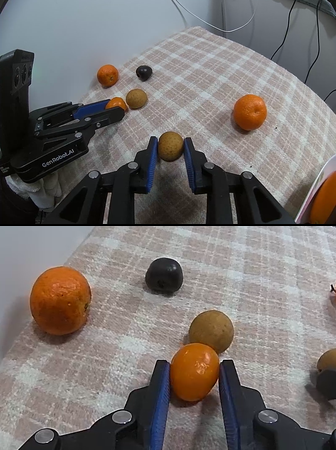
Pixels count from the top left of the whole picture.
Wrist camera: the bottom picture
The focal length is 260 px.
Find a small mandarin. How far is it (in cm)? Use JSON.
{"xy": [194, 370], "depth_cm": 11.8}
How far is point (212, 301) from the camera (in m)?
0.17
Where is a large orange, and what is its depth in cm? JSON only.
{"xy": [60, 300], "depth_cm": 11.9}
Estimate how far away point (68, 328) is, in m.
0.13
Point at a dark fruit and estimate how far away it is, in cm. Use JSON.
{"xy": [164, 275], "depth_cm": 16.3}
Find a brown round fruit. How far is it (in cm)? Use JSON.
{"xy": [211, 331], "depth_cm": 13.8}
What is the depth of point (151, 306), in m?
0.16
